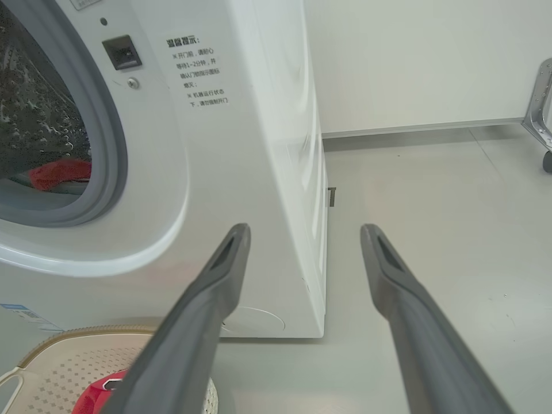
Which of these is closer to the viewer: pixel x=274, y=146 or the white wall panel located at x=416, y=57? It looks like pixel x=274, y=146 is nearer.
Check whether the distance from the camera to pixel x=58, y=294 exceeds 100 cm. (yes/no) No.
